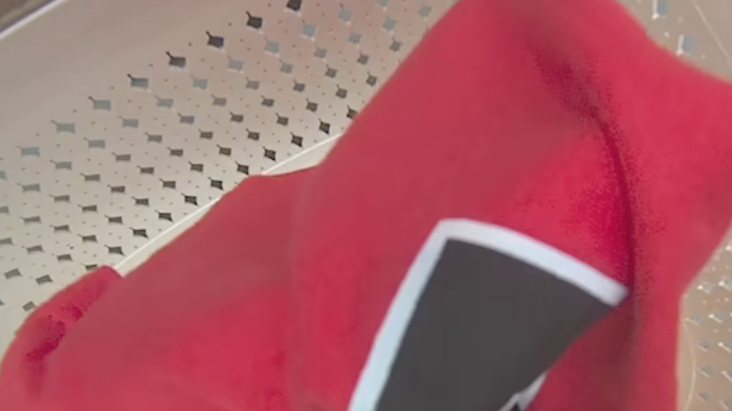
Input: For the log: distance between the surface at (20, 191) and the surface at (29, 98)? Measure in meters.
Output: Around 0.042 meters, point to point.
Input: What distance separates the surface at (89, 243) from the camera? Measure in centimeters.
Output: Estimated at 25.1 centimeters.
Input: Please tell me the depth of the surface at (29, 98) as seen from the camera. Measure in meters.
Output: Maybe 0.179 meters.
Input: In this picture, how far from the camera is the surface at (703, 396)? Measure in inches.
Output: About 8.6 inches from the camera.
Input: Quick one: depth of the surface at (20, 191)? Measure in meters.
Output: Somewhere near 0.210 meters.
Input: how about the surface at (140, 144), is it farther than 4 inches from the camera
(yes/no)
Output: Yes
